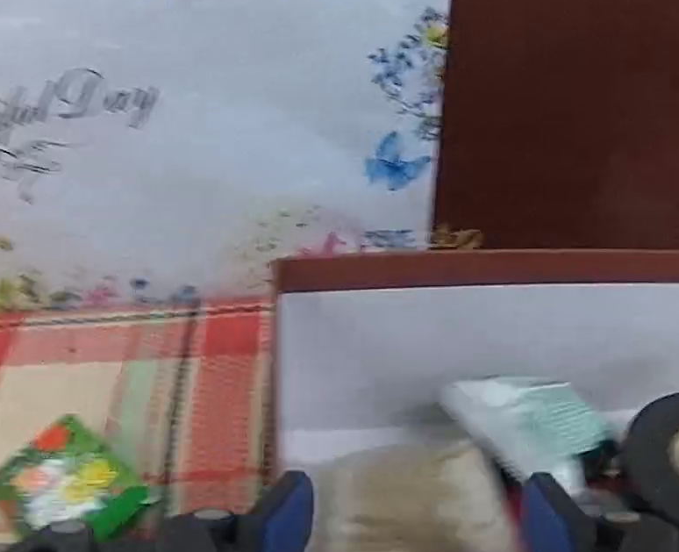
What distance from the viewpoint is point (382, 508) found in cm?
24.4

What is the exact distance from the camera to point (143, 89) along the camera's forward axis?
0.326 meters

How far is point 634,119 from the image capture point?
362mm

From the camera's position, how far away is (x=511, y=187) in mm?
383

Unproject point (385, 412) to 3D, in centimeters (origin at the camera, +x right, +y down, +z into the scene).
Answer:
(2.1, 6.3, 30.1)

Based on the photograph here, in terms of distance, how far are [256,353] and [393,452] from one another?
0.363 feet

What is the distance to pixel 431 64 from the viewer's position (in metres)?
0.336

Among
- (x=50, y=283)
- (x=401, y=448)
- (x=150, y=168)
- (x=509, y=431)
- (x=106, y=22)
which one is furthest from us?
(x=50, y=283)

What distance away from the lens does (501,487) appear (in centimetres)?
24.6

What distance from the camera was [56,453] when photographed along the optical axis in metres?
0.272

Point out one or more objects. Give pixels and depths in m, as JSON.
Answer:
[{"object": "open box", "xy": [546, 271], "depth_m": 0.260}, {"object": "green packet", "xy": [67, 482], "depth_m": 0.260}, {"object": "white-green packet", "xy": [524, 420], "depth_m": 0.248}, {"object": "floral panel", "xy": [81, 78], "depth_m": 0.317}, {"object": "brown board", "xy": [598, 78], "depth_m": 0.347}]

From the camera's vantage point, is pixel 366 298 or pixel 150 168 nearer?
pixel 366 298

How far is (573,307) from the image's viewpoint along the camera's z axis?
0.889 feet

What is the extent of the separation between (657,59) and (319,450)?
0.291 metres

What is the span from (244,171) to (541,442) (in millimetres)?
216

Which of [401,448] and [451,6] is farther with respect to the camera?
[451,6]

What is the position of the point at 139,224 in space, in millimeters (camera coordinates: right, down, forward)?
(-117, -31, 370)

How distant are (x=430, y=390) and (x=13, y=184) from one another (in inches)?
10.18
